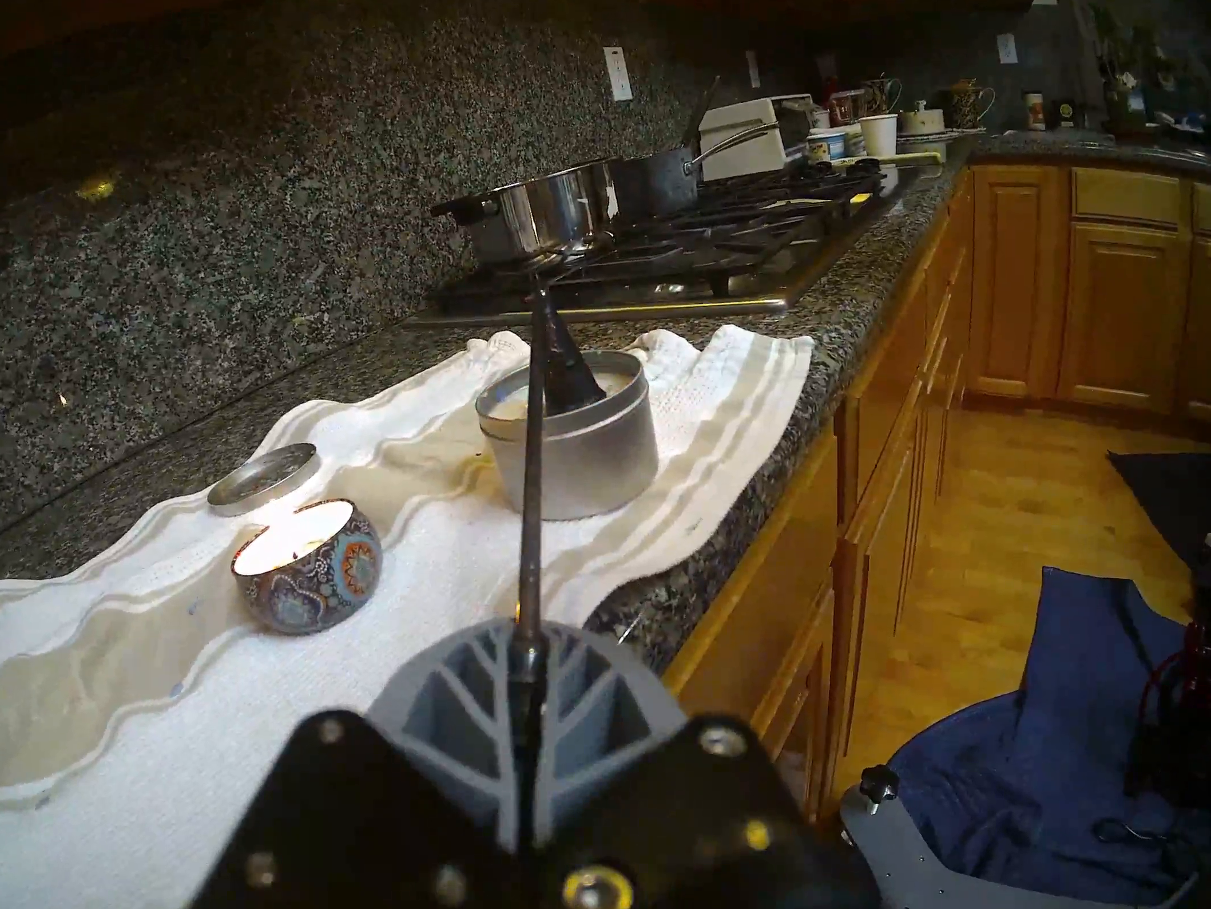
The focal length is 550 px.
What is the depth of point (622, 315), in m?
0.526
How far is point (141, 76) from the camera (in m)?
0.512
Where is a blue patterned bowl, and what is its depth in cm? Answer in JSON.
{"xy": [308, 570], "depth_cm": 21.1}
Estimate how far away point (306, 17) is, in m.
0.630
